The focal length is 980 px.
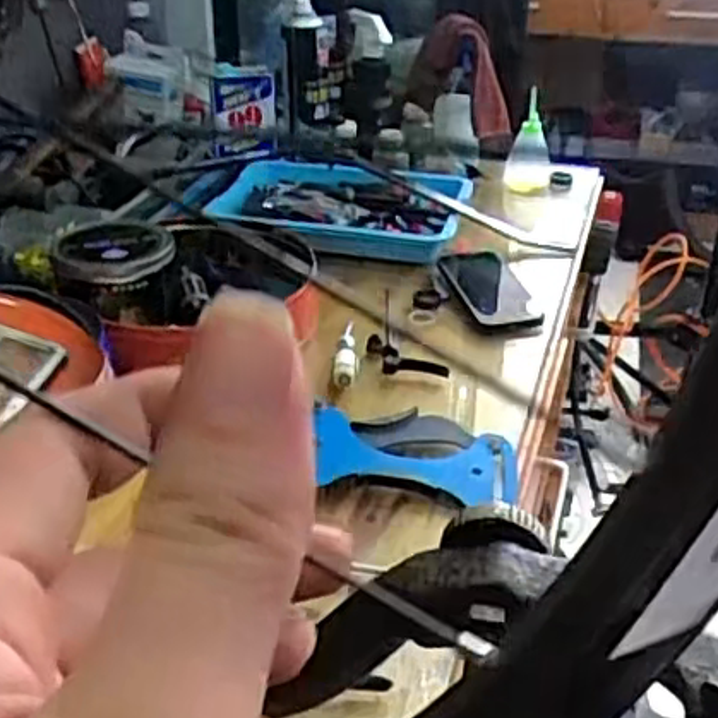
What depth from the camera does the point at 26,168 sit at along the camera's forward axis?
1210 mm

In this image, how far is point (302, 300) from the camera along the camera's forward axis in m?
1.114

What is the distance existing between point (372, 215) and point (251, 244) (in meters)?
0.174

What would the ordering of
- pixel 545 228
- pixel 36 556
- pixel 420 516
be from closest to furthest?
pixel 36 556
pixel 420 516
pixel 545 228

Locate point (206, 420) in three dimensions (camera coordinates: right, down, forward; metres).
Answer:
(-0.019, 0.008, 0.123)

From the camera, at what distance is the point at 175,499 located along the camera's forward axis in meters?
0.120

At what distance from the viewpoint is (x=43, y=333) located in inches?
36.00

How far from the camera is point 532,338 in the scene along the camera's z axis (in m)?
1.072

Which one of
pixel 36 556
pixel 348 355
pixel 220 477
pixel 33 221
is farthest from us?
pixel 33 221

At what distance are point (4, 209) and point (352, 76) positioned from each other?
21.55 inches

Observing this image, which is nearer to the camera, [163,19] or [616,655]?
[616,655]

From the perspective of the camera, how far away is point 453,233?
47.72 inches

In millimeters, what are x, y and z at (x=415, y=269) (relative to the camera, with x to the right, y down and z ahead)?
(69, -108, 1183)

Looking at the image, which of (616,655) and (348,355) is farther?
(348,355)

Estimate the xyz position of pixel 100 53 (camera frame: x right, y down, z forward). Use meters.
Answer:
(-0.352, -0.416, 1.331)

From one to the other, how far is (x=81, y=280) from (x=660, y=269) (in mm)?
1531

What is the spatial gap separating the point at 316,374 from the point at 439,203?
0.313m

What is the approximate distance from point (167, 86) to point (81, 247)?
0.426m

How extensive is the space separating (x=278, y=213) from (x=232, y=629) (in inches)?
44.17

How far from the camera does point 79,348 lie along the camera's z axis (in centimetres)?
92.6

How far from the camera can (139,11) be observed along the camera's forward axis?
138.6cm

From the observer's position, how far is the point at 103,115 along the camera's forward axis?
1289 mm

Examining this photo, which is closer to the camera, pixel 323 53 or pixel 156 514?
pixel 156 514
